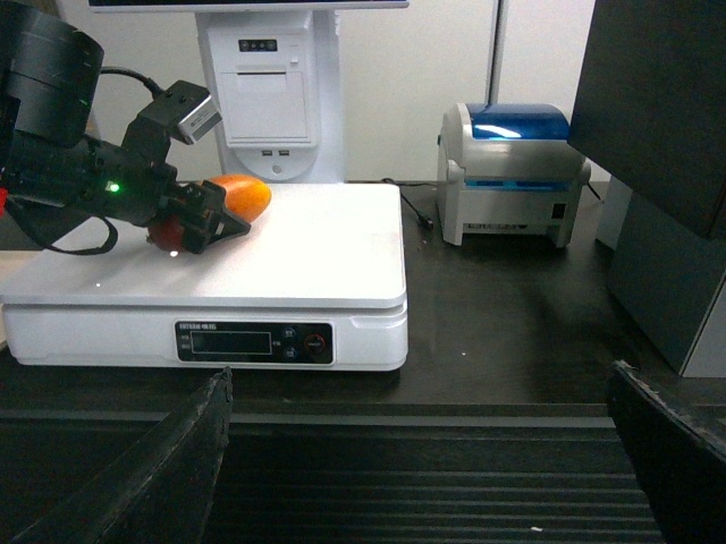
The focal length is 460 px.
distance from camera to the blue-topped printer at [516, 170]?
About 58.3 centimeters.
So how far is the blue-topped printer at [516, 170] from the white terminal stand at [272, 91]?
About 32.9 centimeters.
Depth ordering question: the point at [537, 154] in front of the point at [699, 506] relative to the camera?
No.
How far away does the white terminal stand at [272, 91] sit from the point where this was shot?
About 58.9 centimeters.
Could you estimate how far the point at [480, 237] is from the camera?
About 67.1 centimeters.
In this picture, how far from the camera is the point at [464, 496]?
About 43.5 centimeters.
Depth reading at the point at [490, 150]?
About 57.5 centimeters.
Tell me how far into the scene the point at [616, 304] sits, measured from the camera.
About 51.8 centimeters.
